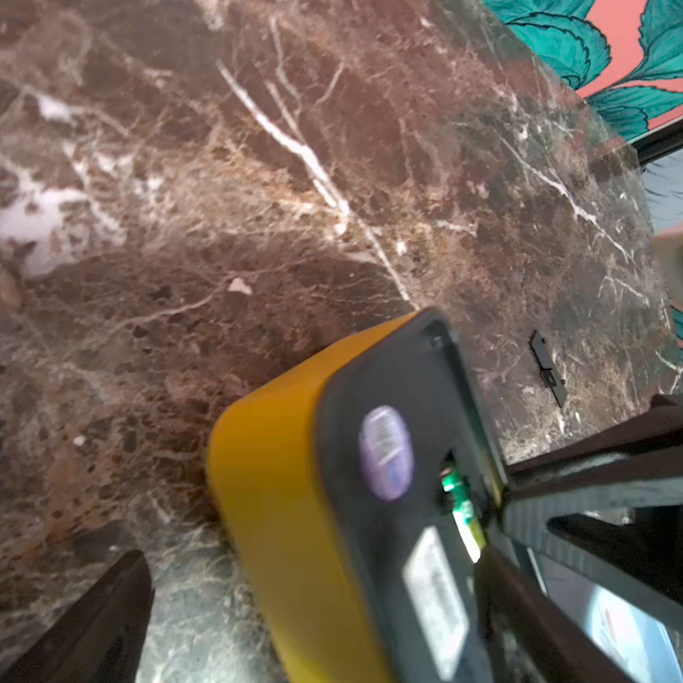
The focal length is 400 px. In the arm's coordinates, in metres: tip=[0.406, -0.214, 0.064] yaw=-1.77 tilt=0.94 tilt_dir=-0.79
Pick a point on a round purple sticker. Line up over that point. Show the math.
Round purple sticker: pixel (384, 434)
Spot straight below the gripper: (309, 569)
Error right in the image: about 0.022 m
Error up in the image: about 0.030 m
Image right, in the arm's axes = (cos(yaw), sin(yaw)) = (cos(-1.77), sin(-1.77)) = (-0.198, -0.980)
Image up, in the arm's axes = (-sin(yaw), cos(yaw)) = (0.980, -0.198)
Move = error right * image right + error up * image up = 0.022 * (-0.198, -0.980) + 0.030 * (0.980, -0.198) = (0.025, -0.028) m
Target = tip + move = (0.406, -0.214) + (0.025, -0.028) = (0.431, -0.242) m
Distance to move = sqrt(0.025^2 + (-0.028)^2) = 0.038 m
Lined up before the move (within 0.02 m)? 0.038 >= 0.02, so no
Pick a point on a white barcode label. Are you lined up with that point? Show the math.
White barcode label: pixel (427, 574)
Spot straight below the gripper: (309, 569)
Error right in the image: about 0.038 m
Error up in the image: about -0.006 m
Image right, in the arm's axes = (cos(yaw), sin(yaw)) = (cos(-1.77), sin(-1.77)) = (-0.198, -0.980)
Image up, in the arm's axes = (-sin(yaw), cos(yaw)) = (0.980, -0.198)
Move = error right * image right + error up * image up = 0.038 * (-0.198, -0.980) + (-0.006) * (0.980, -0.198) = (-0.013, -0.036) m
Target = tip + move = (0.406, -0.214) + (-0.013, -0.036) = (0.393, -0.250) m
Distance to move = sqrt((-0.013)^2 + (-0.036)^2) = 0.038 m
Lined up (within 0.02 m)? 0.038 >= 0.02, so no
